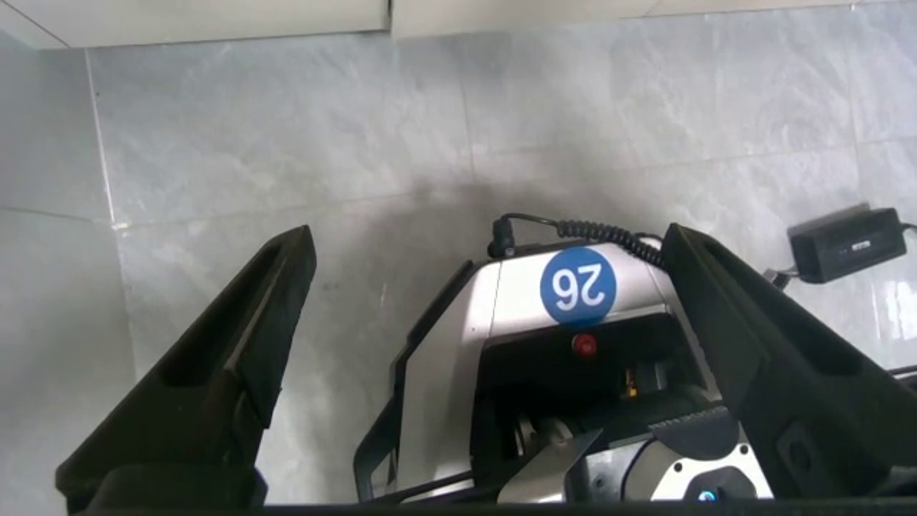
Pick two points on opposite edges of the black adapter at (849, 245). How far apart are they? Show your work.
True size: about 10.7 cm
Endpoints: (840, 217), (858, 269)
Size in the image = sqrt((858 - 840)^2 + (269 - 217)^2) = 55 px
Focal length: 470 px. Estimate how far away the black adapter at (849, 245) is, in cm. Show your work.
Depth = focal length * true size / size in the image = 470 * 10.7 / 55 = 91.4 cm
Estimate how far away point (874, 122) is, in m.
0.97
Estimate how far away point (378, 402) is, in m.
0.78
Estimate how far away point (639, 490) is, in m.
0.36
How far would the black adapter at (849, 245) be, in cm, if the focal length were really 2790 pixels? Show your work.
Depth = focal length * true size / size in the image = 2790 * 10.7 / 55 = 542.8 cm
